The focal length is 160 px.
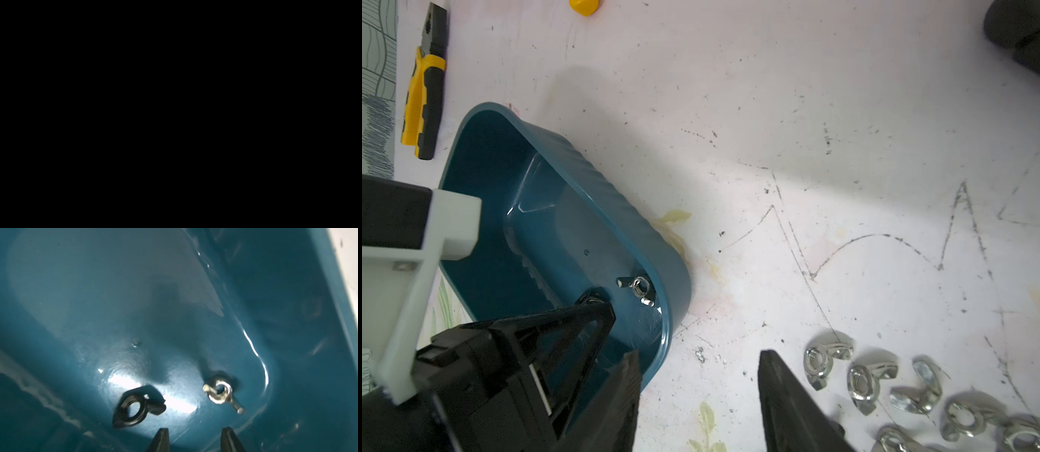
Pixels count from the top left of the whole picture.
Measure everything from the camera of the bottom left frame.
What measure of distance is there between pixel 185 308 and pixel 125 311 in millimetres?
39

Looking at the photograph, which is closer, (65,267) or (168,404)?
(65,267)

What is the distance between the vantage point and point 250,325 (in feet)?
0.37

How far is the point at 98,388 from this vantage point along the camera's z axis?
11.9cm

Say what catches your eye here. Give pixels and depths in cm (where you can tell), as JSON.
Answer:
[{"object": "silver wing nut", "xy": [221, 393], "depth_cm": 12.4}, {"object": "black wing nut", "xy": [135, 410], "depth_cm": 12.2}, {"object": "storage box", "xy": [303, 319]}]

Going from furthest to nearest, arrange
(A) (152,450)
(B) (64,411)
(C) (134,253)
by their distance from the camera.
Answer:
(B) (64,411) → (C) (134,253) → (A) (152,450)

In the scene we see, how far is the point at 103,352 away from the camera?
0.11m

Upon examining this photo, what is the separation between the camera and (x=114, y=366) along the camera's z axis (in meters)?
0.12

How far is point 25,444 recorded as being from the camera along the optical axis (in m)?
0.10

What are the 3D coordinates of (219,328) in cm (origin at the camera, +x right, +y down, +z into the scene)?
(3.0, -0.8, 11.5)

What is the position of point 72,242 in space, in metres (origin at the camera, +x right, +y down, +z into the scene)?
(-0.059, -0.050, 0.098)

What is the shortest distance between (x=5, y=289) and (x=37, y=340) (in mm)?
29

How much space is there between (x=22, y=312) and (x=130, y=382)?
73 millimetres

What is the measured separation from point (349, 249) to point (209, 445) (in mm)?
185

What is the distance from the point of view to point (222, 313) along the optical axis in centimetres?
11.2

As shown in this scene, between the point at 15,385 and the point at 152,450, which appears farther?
the point at 15,385

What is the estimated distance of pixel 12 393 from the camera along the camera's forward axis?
4.25 inches

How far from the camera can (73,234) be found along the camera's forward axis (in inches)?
3.82
